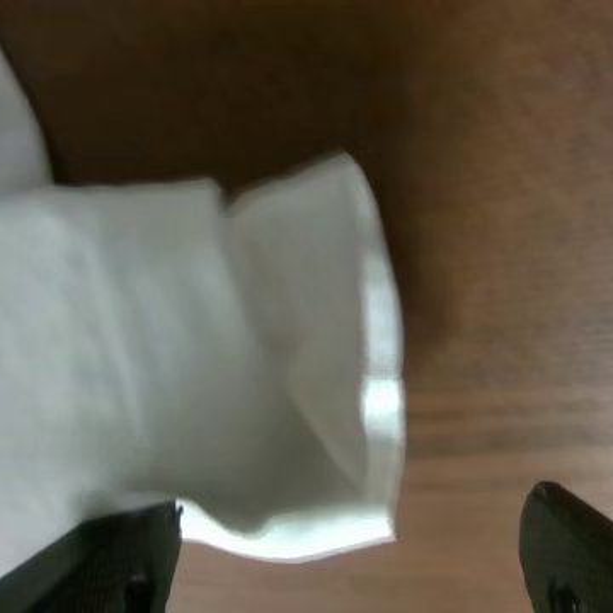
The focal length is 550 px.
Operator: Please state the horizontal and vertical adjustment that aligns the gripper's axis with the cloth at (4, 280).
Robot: left by 84 mm, then up by 21 mm
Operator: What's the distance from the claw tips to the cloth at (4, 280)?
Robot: roughly 101 mm
